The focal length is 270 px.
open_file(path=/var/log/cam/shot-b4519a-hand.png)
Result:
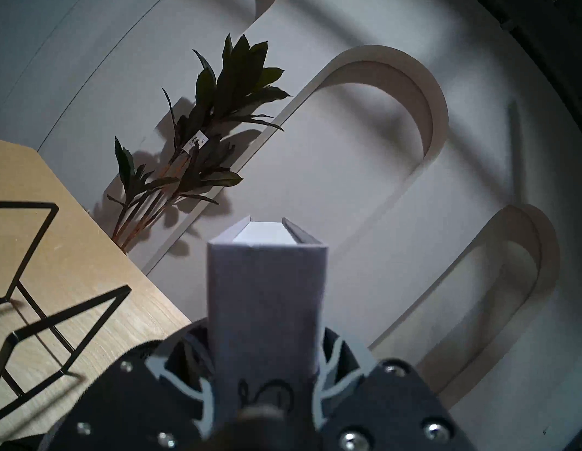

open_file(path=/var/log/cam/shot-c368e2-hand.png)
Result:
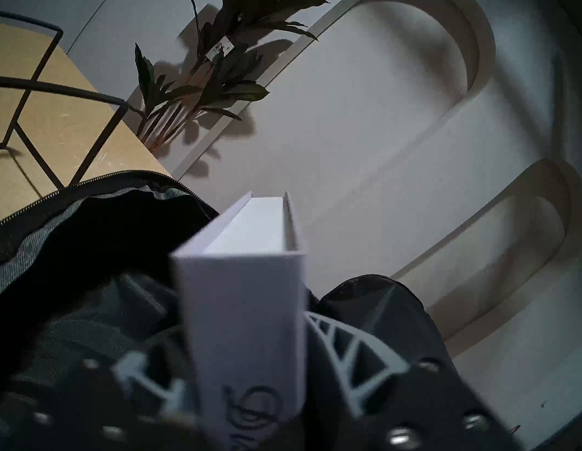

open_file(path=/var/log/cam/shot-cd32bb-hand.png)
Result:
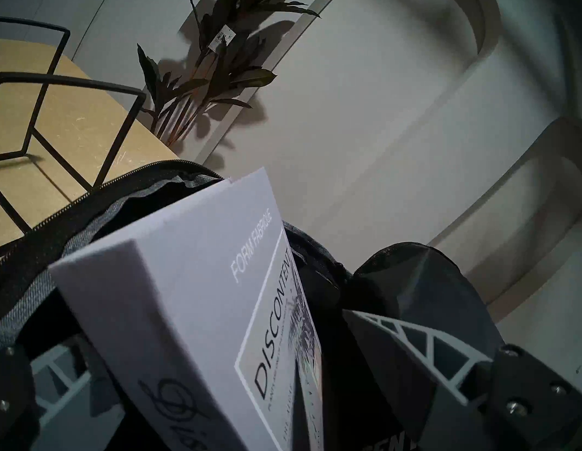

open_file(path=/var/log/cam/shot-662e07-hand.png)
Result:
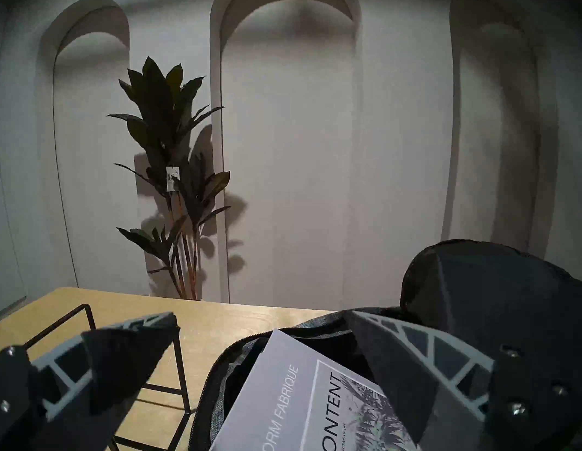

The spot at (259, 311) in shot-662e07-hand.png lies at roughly 51 centimetres from the camera.
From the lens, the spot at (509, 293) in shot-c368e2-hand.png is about 168 centimetres away.
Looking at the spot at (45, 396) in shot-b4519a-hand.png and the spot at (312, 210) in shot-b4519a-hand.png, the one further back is the spot at (312, 210) in shot-b4519a-hand.png.
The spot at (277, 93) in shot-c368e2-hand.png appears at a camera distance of 151 centimetres.
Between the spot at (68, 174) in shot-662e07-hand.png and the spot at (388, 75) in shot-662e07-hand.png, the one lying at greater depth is the spot at (68, 174) in shot-662e07-hand.png.
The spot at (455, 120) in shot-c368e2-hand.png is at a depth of 130 centimetres.
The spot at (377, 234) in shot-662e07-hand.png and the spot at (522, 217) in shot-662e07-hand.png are 107 centimetres apart.
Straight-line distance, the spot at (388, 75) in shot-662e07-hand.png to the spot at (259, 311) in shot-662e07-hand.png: 137 centimetres.
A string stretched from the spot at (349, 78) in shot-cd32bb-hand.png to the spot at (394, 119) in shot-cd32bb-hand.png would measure 34 centimetres.
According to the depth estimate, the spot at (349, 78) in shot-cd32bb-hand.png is 144 centimetres from the camera.
